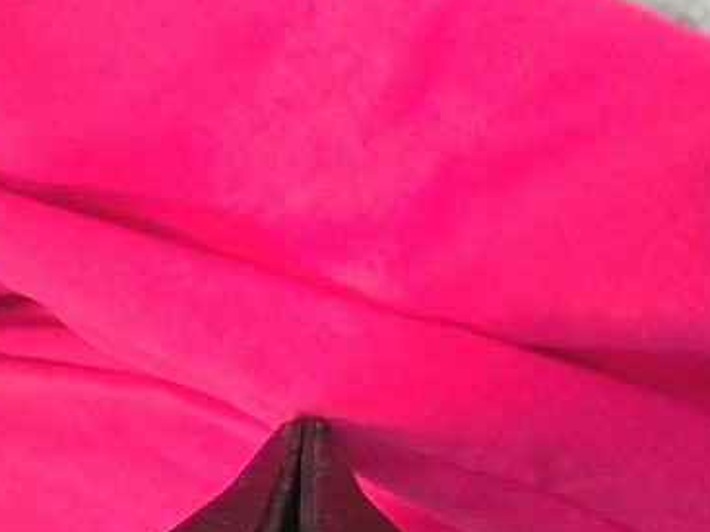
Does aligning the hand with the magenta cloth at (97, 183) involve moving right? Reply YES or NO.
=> NO
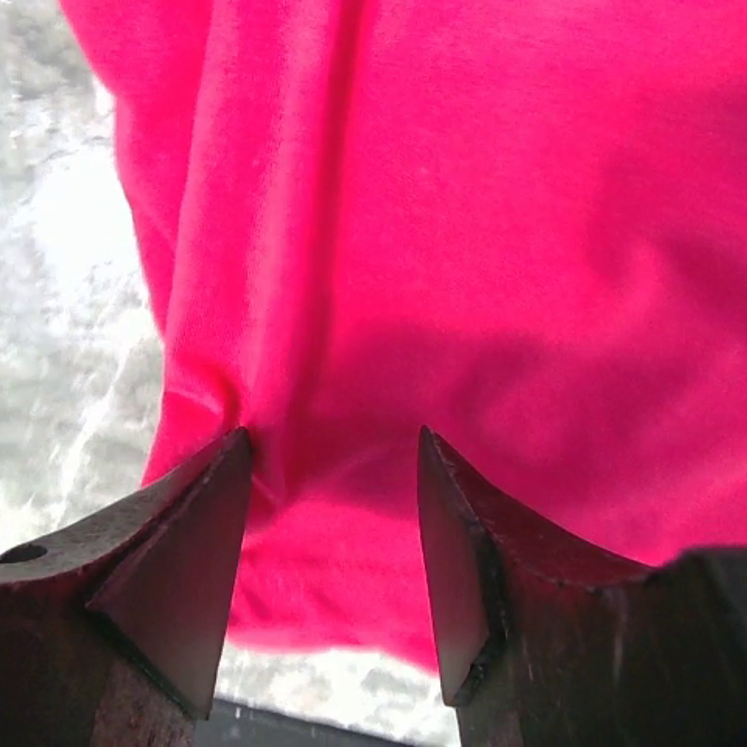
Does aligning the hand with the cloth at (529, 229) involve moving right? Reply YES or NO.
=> YES
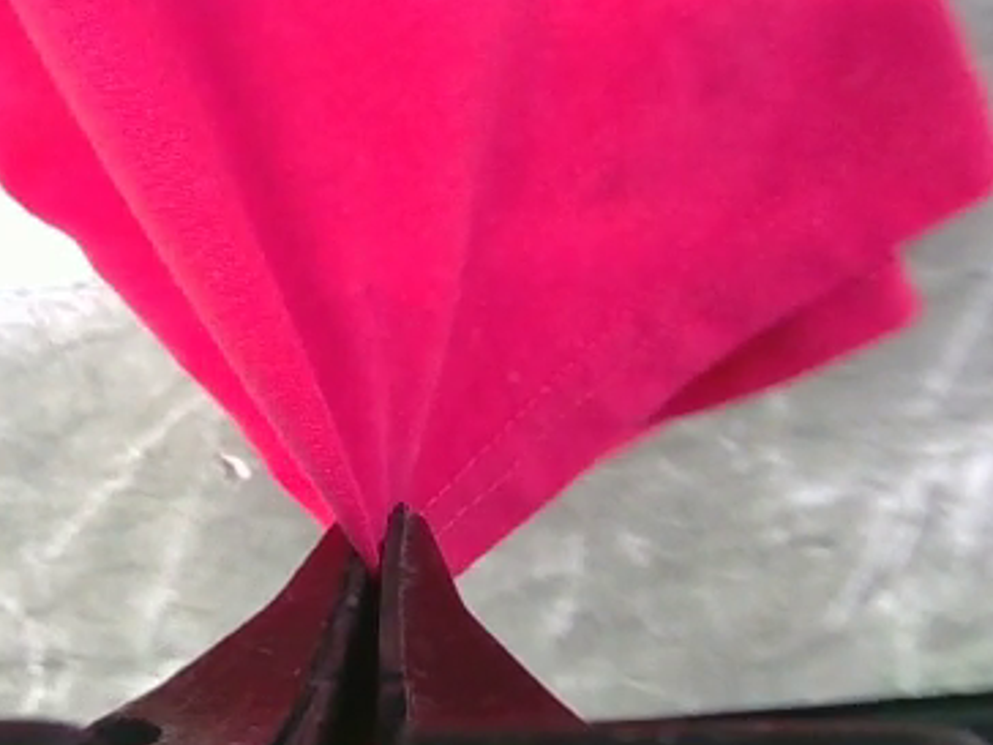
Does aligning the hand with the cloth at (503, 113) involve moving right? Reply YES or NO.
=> YES
